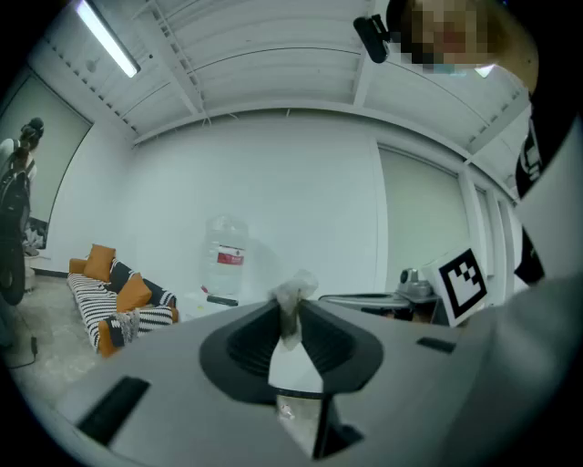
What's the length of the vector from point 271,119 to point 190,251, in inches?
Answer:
61.5 inches.
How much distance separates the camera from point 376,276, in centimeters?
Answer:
85.3 centimeters.
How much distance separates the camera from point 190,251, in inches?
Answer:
39.5 inches.
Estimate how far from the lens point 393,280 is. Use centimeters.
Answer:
98.4 centimeters.
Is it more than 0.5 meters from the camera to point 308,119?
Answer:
Yep.
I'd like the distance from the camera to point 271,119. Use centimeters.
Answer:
125.1 centimeters.
